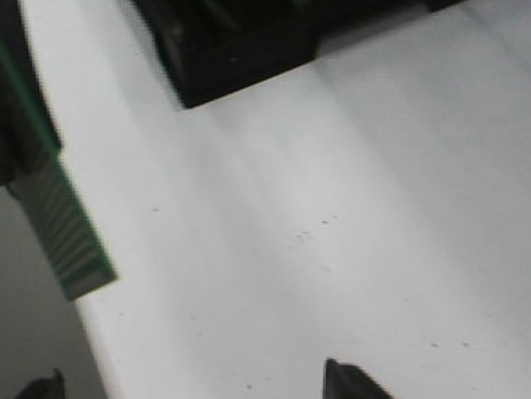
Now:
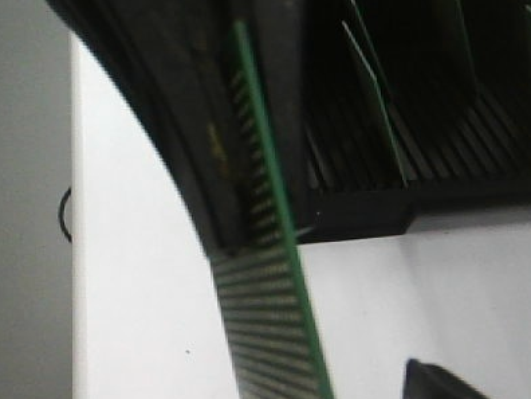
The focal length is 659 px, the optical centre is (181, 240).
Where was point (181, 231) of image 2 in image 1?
[116, 114]
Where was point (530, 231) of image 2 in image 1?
[422, 26]
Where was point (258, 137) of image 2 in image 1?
moved
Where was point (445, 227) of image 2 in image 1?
[348, 43]
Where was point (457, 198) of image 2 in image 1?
[350, 11]
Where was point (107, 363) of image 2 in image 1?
hidden
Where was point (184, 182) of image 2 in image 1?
moved
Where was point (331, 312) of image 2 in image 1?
[267, 142]
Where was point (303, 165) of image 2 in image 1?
moved
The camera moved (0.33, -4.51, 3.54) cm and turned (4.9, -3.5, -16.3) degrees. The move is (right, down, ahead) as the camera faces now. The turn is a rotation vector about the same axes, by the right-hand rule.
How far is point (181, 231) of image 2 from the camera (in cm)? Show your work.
Same point in image 1: (116, 114)
Lens distortion: small
Corrected for the turn = (116, 114) rotated by (-4.9, 3.5, 16.3) degrees = (186, 164)
Parallax in y = 164 - 231 = -67 px
Pixels from centre = 164 - 240 = -76 px
Depth = (focal length · move down - pixels from centre · move ahead) / parallax = (659 · (-4.51) - (-76) · 3.54) / (-67) = (-2972.09 - (-269.04)) / (-67) = -2703.05 / (-67) = 40.3 cm
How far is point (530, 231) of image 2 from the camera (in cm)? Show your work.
Same point in image 1: (422, 26)
Lens distortion: small
Corrected for the turn = (422, 26) rotated by (-4.9, 3.5, 16.3) degrees = (506, 163)
Parallax in y = 163 - 231 = -68 px
Pixels from centre = 163 - 240 = -77 px
Depth = (focal length · move down - pixels from centre · move ahead) / parallax = (659 · (-4.51) - (-77) · 3.54) / (-68) = (-2972.09 - (-272.58)) / (-68) = -2699.51 / (-68) = 39.7 cm
